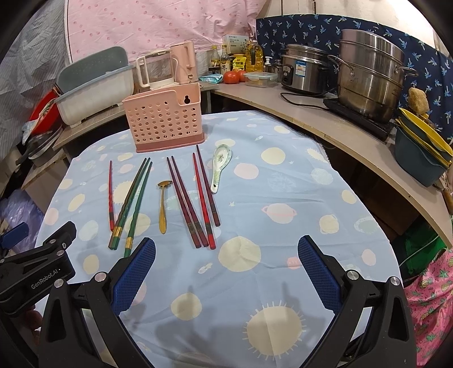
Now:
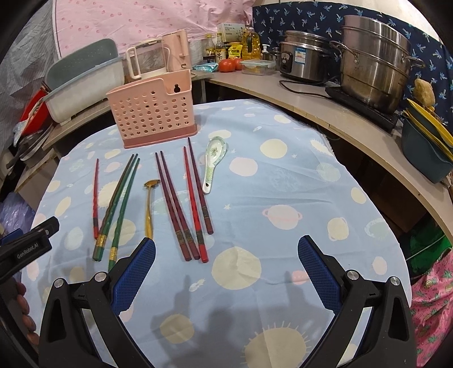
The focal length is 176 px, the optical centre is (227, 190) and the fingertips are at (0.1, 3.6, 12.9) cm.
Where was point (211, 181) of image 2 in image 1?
[218, 183]
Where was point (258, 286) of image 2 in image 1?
[258, 269]
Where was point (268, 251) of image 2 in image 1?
[267, 240]
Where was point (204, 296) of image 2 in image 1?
[211, 277]
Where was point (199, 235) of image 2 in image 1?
[208, 226]
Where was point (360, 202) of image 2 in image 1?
[350, 202]
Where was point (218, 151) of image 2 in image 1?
[224, 157]
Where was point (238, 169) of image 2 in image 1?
[241, 173]
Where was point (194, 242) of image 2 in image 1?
[203, 232]
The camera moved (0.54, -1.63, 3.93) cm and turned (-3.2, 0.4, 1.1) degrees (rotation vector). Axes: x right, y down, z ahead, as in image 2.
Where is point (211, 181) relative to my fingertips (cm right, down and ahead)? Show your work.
In image 1: (218, 183)
Lens distortion: small
Without the rotation = (218, 183) rotated by (3.2, -0.4, -1.1) degrees = (217, 173)
Shift in y = 173 - 181 = -8 px, too small to triangulate
Estimated depth ≈ 27.1 cm
Right of the camera = (x - centre x) · depth / focal length = (211 - 227) · 27.1 / 176 = -2.5 cm
Down from the camera = (y - centre y) · depth / focal length = (181 - 190) · 27.1 / 176 = -1.4 cm
Offset = (right, down, depth) - fingertips = (-2.5, -1.4, 27.1) - (0.1, 3.6, 12.9) = (-2.6, -5.0, 14.2) cm
Is that point where the fingertips would close? no
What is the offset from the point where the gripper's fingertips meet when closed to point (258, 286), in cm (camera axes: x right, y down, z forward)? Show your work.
In image 1: (258, 269)
Lens distortion: too large to triangulate
Estimated depth ≈ 16.2 cm
Right of the camera ≈ 3.2 cm
Down from the camera ≈ 10.0 cm
Offset = (right, down, depth) - fingertips = (3.2, 10.0, 16.2) - (0.1, 3.6, 12.9) = (3.1, 6.4, 3.3) cm
Is that point where the fingertips would close? no
